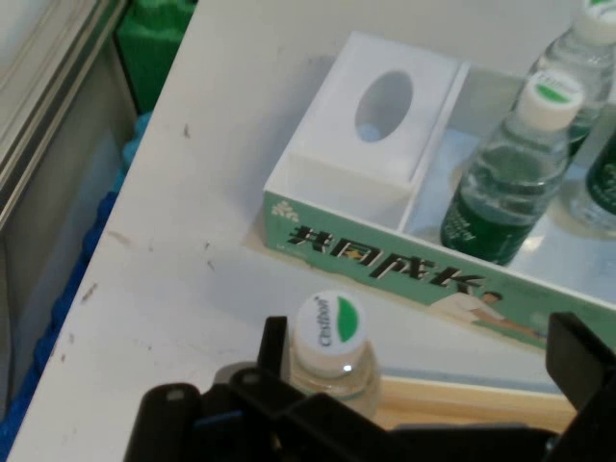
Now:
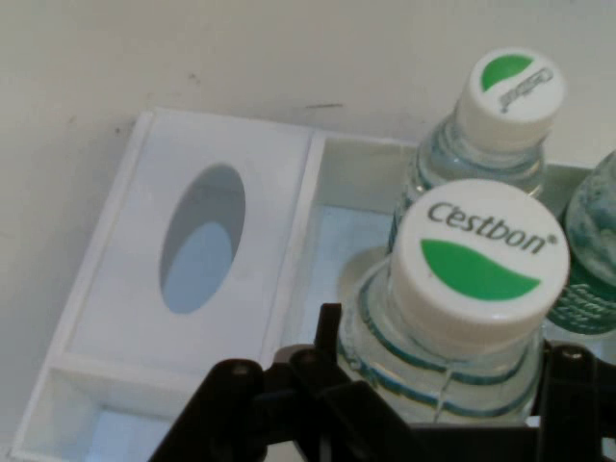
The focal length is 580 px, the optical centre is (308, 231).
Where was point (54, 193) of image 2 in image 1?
[265, 90]
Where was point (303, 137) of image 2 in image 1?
[453, 64]
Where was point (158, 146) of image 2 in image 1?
[360, 54]
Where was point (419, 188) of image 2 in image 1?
[535, 76]
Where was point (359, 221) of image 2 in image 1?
[471, 141]
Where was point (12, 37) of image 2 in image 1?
out of view
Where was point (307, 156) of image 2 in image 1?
[455, 74]
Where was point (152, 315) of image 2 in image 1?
[349, 139]
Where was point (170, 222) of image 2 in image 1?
[362, 97]
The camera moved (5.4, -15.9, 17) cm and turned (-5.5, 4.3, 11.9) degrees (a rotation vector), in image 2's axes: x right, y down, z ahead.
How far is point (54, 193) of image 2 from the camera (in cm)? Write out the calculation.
Same point in image 1: (265, 90)
Lens distortion: small
With the camera's turn undone = (265, 90) rotated by (5.5, -4.3, -11.9) degrees = (184, 45)
Disparity in y = 45 - 193 = -148 px
Pixels from centre = 45 - 231 = -186 px
Depth = (focal length * move down - pixels from centre * move ahead) / disparity = (580 * (-15.9) - (-186) * 17) / (-148) = (-9222 - (-3162)) / (-148) = -6060 / (-148) = 40.9 cm
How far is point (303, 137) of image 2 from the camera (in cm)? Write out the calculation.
Same point in image 1: (453, 64)
Lens distortion: small
With the camera's turn undone = (453, 64) rotated by (5.5, -4.3, -11.9) degrees = (368, -18)
Disparity in y = -18 - 137 = -155 px
Pixels from centre = -18 - 231 = -249 px
Depth = (focal length * move down - pixels from centre * move ahead) / disparity = (580 * (-15.9) - (-249) * 17) / (-155) = (-9222 - (-4233)) / (-155) = -4989 / (-155) = 32.2 cm
